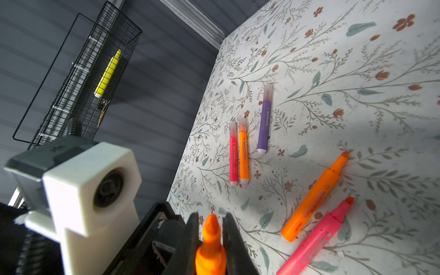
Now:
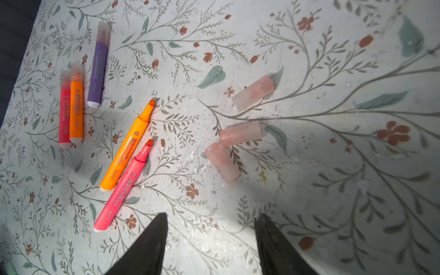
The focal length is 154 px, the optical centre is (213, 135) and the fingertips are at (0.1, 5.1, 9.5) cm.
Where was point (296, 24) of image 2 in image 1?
out of view
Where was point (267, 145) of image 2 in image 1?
out of view
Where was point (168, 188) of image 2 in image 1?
[395, 271]
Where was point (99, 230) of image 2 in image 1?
out of view
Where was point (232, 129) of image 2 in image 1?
out of view
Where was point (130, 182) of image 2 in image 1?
[324, 242]
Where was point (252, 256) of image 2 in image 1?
out of view
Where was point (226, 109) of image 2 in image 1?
out of view
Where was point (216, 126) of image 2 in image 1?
out of view
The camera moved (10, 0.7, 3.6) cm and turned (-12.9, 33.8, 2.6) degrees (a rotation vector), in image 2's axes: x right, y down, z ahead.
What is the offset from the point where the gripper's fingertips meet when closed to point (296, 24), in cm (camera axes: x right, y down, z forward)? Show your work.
In image 1: out of view, so can't triangulate
Depth by eye ≈ 14.0 cm
Right of the camera ≈ 7.6 cm
Down from the camera ≈ -9.4 cm
From the fingertips = (right, down, depth) - fingertips = (7.6, -9.4, 14.0) - (0.1, 5.1, 9.5) = (7.5, -14.5, 4.5) cm
Would closing now pinch that exact spot? no
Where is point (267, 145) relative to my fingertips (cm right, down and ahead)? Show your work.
In image 1: out of view, so can't triangulate
Depth by eye ≈ 13.5 cm
Right of the camera = (x - centre x) · depth / focal length = (267 - 213) · 13.5 / 154 = 4.7 cm
Down from the camera = (y - centre y) · depth / focal length = (145 - 135) · 13.5 / 154 = 0.9 cm
From the fingertips = (right, down, depth) - fingertips = (4.7, 0.9, 13.5) - (0.1, 5.1, 9.5) = (4.6, -4.2, 4.0) cm
Would closing now pinch that exact spot? no
